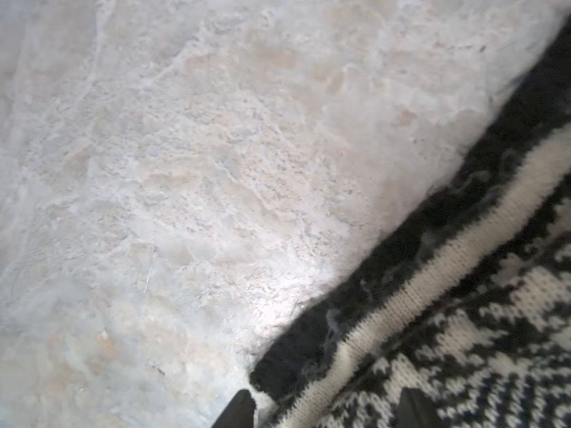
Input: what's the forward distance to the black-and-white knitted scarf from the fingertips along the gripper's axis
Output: About 18 mm.
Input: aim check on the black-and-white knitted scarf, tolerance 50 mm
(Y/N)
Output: N.
